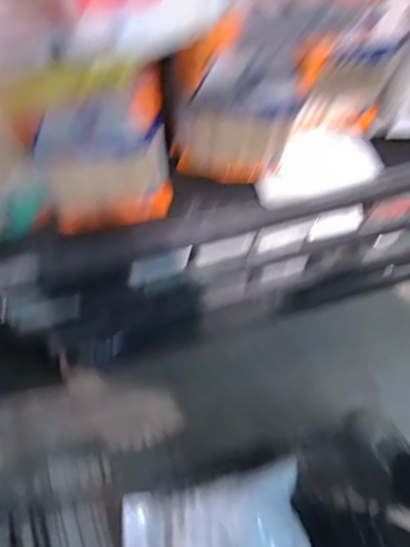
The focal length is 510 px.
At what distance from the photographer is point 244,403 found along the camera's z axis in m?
1.359

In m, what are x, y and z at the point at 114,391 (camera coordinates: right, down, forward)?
(-0.232, 0.301, 1.301)

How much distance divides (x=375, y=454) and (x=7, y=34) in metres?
1.187

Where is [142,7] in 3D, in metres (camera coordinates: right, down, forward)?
(-0.041, -0.175, 0.330)

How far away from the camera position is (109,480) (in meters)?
1.262

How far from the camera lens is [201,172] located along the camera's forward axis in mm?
647

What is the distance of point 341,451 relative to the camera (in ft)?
4.088

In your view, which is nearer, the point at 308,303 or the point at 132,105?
the point at 132,105

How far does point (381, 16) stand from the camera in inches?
20.47

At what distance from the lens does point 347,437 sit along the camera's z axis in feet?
4.126

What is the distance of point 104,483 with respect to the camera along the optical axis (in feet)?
4.116

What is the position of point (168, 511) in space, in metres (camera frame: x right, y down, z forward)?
(-0.056, 0.360, 0.777)

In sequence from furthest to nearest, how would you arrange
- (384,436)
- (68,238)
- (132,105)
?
1. (384,436)
2. (68,238)
3. (132,105)

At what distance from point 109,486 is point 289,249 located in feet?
2.659

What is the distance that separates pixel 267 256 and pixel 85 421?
0.759m

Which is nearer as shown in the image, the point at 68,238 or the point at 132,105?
the point at 132,105

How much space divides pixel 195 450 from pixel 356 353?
1.589ft

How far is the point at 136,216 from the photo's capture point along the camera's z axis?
0.637 meters

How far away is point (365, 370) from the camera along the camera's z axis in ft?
4.309

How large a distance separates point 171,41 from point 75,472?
113.5 cm

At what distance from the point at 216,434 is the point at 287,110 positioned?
989mm

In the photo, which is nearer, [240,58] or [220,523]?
[240,58]

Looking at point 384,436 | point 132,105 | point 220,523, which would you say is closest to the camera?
point 132,105
